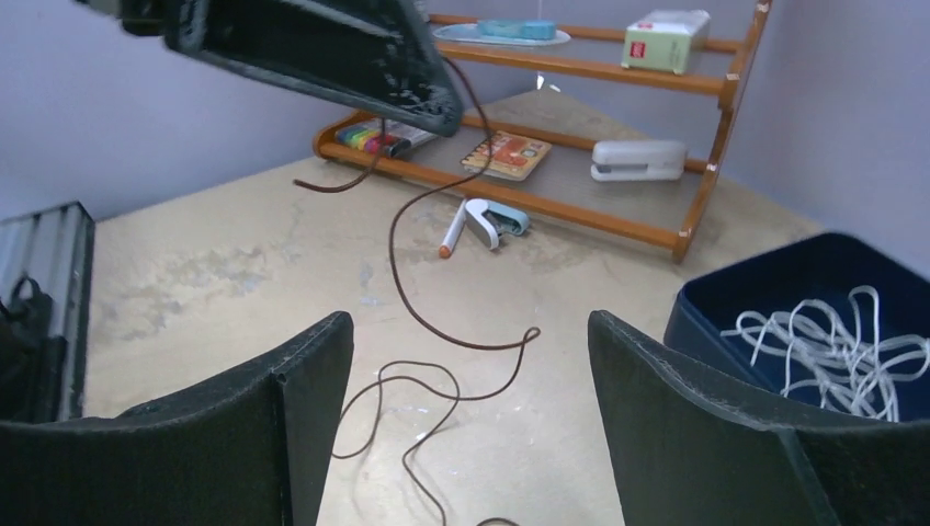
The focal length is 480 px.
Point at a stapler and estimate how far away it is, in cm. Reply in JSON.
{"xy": [495, 219], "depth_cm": 51.5}
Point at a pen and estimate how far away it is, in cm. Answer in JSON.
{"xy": [450, 240], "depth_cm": 50.9}
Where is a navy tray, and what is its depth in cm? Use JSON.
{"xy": [828, 263], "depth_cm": 42.4}
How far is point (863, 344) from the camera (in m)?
0.38
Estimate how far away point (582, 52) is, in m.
0.50
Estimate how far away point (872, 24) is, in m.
0.41
